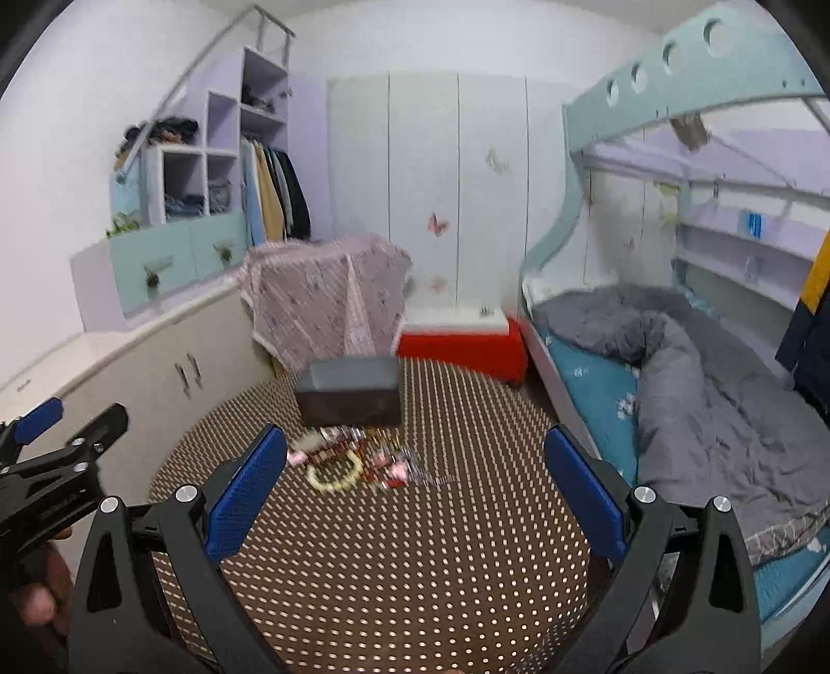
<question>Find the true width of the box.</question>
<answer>0.142 m</answer>
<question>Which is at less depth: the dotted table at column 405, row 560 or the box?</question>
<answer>the dotted table</answer>
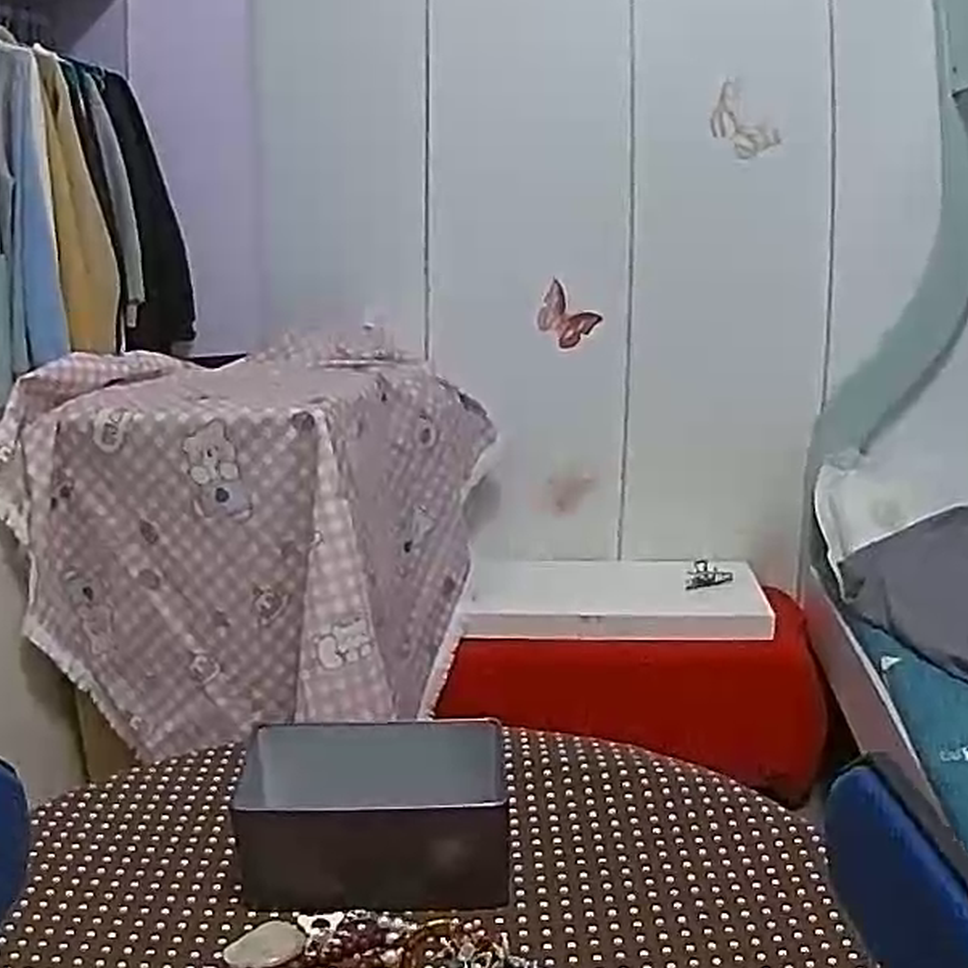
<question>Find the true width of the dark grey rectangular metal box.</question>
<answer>0.139 m</answer>
